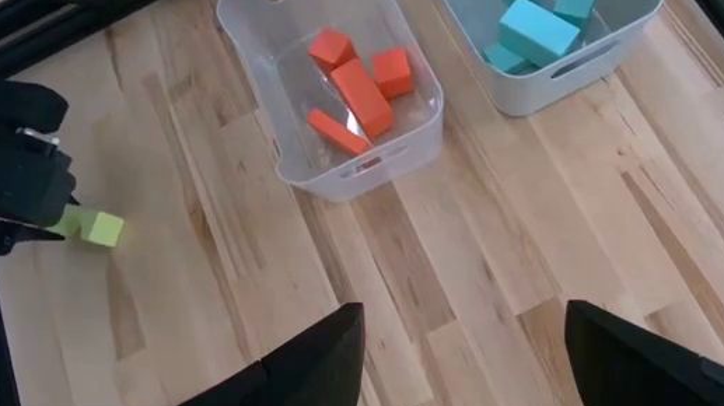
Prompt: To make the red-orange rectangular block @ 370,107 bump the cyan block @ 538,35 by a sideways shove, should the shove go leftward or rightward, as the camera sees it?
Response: rightward

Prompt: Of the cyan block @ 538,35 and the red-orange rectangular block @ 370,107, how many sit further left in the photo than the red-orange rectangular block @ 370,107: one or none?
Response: none

